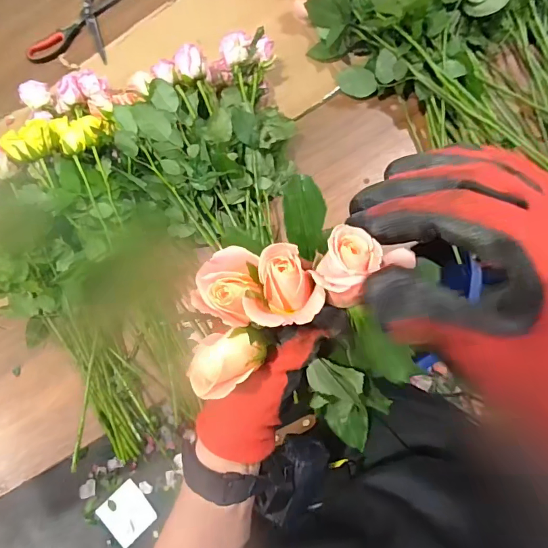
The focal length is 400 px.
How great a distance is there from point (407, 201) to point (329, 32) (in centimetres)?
60.3

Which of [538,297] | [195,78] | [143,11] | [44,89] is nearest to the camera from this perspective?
[538,297]

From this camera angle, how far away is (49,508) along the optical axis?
48.25 inches

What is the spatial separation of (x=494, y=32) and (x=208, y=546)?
0.821 meters

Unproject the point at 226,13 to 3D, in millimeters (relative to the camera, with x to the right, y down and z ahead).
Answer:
(-89, -471, 746)

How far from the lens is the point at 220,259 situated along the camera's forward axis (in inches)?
8.58

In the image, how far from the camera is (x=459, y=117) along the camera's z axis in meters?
0.640

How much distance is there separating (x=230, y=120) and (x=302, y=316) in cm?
47.1

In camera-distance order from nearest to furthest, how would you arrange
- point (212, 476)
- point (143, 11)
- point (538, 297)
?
point (538, 297), point (212, 476), point (143, 11)

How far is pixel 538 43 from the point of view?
679 mm

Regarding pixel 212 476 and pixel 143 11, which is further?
pixel 143 11

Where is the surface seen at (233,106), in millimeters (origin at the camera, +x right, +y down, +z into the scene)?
(-65, -253, 618)

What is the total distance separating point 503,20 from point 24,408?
0.978 m

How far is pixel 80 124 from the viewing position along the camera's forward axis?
0.613 metres

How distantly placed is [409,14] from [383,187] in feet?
1.745

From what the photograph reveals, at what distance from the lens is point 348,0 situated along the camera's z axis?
637 millimetres

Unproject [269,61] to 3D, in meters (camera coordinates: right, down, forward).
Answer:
(-0.010, -0.334, 0.651)

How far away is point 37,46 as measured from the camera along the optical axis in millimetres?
754

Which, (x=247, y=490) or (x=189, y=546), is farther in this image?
(x=189, y=546)

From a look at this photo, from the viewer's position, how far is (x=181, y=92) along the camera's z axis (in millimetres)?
617

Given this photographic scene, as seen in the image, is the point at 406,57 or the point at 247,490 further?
the point at 406,57

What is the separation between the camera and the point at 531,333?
170 mm

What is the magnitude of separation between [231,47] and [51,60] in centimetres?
40.0
